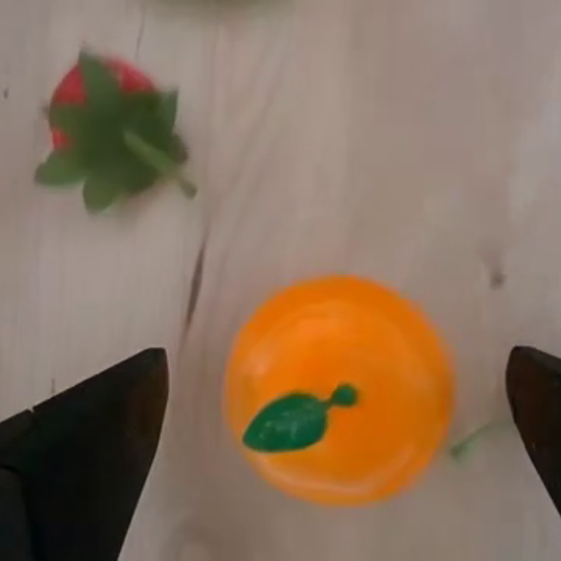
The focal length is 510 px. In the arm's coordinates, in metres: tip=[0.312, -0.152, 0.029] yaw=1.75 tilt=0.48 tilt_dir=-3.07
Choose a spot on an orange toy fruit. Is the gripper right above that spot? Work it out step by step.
Orange toy fruit: at (338, 373)
Where the gripper would land: (325, 373)
Offset right in the image ≈ 0.001 m
Offset up in the image ≈ 0.001 m
Image right, in the arm's axes = (cos(yaw), sin(yaw)) = (cos(1.75), sin(1.75)) = (-0.178, 0.984)
Image up, in the arm's axes = (-sin(yaw), cos(yaw)) = (-0.984, -0.178)
Move = offset right × image right + offset up × image up = 0.001 × (-0.178, 0.984) + 0.001 × (-0.984, -0.178) = (-0.001, 0.001) m
New position = tip + move = (0.312, -0.152) + (-0.001, 0.001) = (0.311, -0.151) m
Distance to move = √((-0.001)² + 0.001²) = 0.001 m
Lined up (within 0.02 m)? 0.001 < 0.02, so yes
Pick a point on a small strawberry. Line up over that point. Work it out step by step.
Small strawberry: at (120, 153)
Where the gripper would land: (325, 373)
Offset right in the image ≈ -0.048 m
Offset up in the image ≈ 0.052 m
Image right, in the arm's axes = (cos(yaw), sin(yaw)) = (cos(1.75), sin(1.75)) = (-0.178, 0.984)
Image up, in the arm's axes = (-sin(yaw), cos(yaw)) = (-0.984, -0.178)
Move = offset right × image right + offset up × image up = -0.048 × (-0.178, 0.984) + 0.052 × (-0.984, -0.178) = (-0.043, -0.056) m
New position = tip + move = (0.312, -0.152) + (-0.043, -0.056) = (0.269, -0.208) m
Distance to move = √((-0.043)² + (-0.056)²) = 0.071 m
Lined up before the move (within 0.02 m)? 0.071 ≥ 0.02, so no
